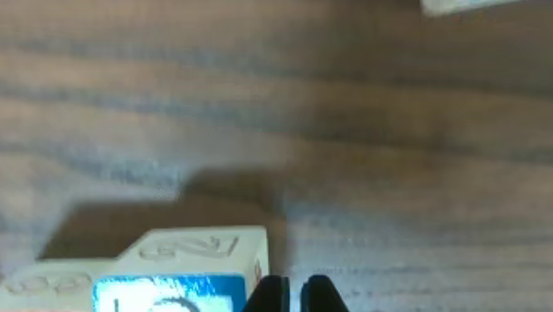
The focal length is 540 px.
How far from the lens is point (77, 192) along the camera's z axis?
0.13 metres

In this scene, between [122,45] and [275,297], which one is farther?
[122,45]

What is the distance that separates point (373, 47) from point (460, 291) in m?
0.06

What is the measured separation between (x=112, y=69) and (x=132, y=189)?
29 mm

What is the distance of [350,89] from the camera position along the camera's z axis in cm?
12.3

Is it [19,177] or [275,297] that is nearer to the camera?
[275,297]

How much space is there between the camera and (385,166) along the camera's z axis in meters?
0.12

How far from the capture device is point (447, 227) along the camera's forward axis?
0.12 m

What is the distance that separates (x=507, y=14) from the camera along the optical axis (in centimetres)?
11.6

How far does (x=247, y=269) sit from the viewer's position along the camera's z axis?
0.340 feet

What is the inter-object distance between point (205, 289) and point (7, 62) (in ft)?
0.25

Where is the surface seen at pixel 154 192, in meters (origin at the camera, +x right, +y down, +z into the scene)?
(-0.029, 0.009, 0.132)

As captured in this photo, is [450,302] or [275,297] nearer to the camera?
[275,297]

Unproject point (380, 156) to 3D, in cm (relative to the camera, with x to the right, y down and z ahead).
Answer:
(2.4, 0.0, 12.4)

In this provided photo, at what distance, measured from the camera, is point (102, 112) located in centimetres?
13.0

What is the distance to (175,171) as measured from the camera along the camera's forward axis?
0.13m

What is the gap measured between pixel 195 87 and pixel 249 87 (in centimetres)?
1.3

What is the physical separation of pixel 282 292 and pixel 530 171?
68 mm

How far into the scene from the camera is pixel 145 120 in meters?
0.13

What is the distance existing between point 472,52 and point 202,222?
0.07m

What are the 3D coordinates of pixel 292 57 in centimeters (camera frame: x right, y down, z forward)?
(0.4, -2.3, 12.3)
